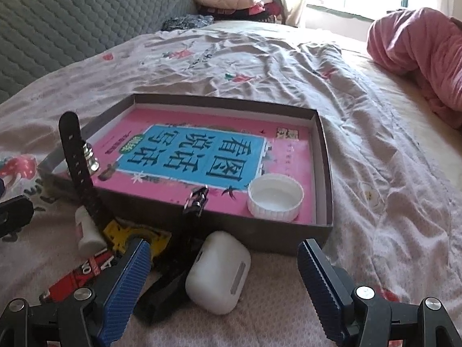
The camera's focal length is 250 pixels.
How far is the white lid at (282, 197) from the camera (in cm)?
21.9
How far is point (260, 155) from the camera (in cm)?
29.4
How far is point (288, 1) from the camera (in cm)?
200.2
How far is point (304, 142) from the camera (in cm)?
31.6
